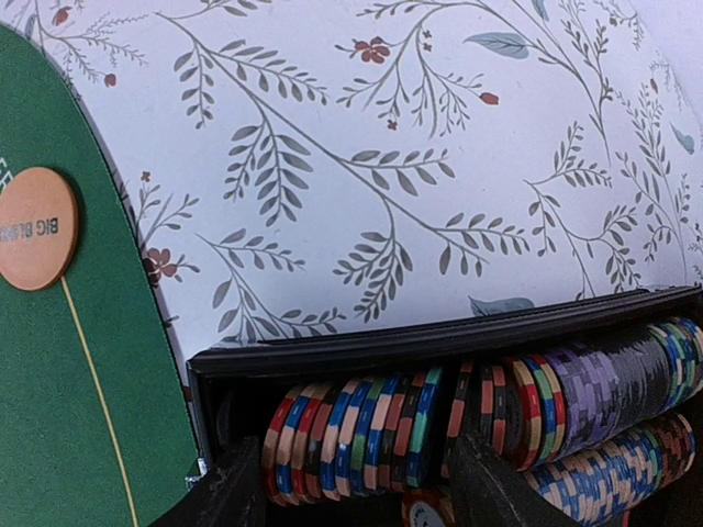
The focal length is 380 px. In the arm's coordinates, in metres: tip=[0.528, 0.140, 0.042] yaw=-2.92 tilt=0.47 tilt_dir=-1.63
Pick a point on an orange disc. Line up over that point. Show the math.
Orange disc: pixel (37, 203)
Going straight down, the gripper lands at: (358, 453)
Error right in the picture ≈ -0.118 m
Error up in the picture ≈ 0.078 m
Picture right, in the arm's axes = (cos(yaw), sin(yaw)) = (cos(-2.92), sin(-2.92)) = (-0.976, -0.220)
Picture up, in the arm's axes = (-sin(yaw), cos(yaw)) = (0.220, -0.976)
Move = error right × picture right + error up × picture up = -0.118 × (-0.976, -0.220) + 0.078 × (0.220, -0.976) = (0.132, -0.050) m
Target = tip + move = (0.528, 0.140) + (0.132, -0.050) = (0.660, 0.090) m
Distance to move = √(0.132² + (-0.050)²) = 0.141 m
Lined up before moving (within 0.02 m)? 0.141 ≥ 0.02, so no
